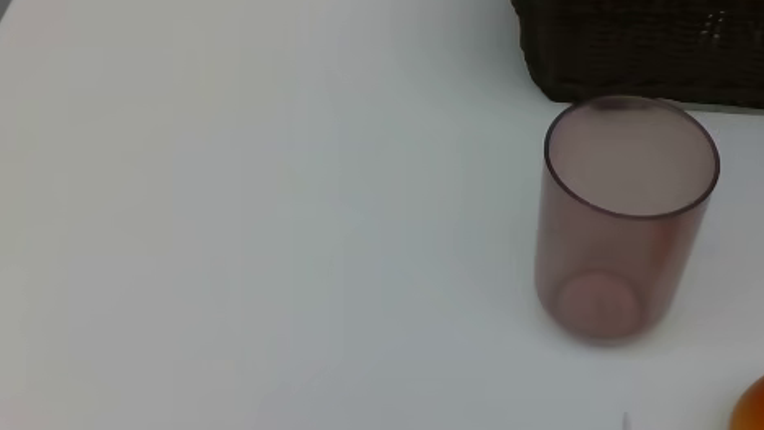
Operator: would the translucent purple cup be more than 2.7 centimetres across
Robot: yes
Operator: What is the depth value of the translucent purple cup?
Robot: The translucent purple cup sits about 43.5 centimetres away.
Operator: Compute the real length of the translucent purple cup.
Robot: 10.9 centimetres.
